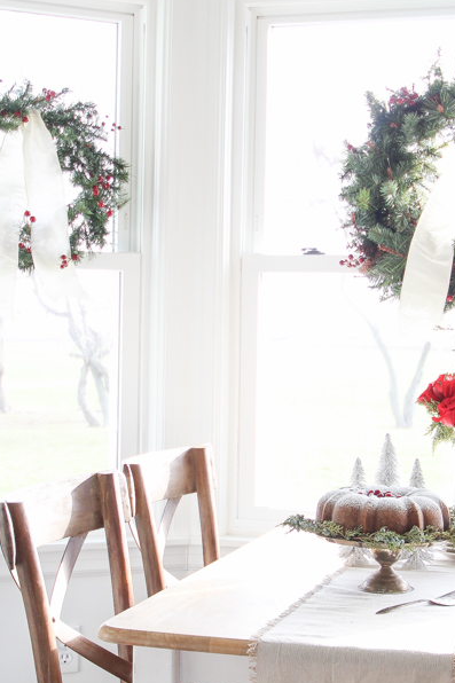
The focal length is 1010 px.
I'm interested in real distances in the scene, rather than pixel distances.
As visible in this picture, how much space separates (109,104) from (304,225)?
0.66 meters

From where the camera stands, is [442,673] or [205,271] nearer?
[442,673]

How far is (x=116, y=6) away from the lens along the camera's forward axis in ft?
9.68

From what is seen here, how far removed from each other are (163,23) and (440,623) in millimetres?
1939

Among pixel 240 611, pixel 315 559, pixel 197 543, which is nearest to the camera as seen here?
pixel 240 611

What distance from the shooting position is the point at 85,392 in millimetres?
2905

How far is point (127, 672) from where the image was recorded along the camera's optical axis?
6.36ft

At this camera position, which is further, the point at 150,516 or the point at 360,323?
the point at 360,323

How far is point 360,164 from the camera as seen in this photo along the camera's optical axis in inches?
108

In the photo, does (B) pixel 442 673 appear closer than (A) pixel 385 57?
Yes

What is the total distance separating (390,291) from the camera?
275 centimetres

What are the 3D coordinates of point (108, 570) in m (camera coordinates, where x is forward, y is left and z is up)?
(2.82, 0.34, -0.65)

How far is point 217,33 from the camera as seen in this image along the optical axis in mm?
2881

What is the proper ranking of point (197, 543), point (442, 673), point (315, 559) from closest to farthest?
point (442, 673)
point (315, 559)
point (197, 543)

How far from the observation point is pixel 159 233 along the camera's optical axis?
114 inches

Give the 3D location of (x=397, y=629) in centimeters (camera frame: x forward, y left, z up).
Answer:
(159, -27, -46)

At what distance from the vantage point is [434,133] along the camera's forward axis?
2.70 meters

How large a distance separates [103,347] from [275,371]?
50 centimetres

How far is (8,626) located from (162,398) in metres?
0.75

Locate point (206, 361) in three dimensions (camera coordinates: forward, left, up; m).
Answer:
(2.86, 0.06, -0.06)

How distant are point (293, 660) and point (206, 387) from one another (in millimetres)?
1397

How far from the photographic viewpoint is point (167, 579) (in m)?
2.38

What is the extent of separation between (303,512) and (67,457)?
0.70 meters
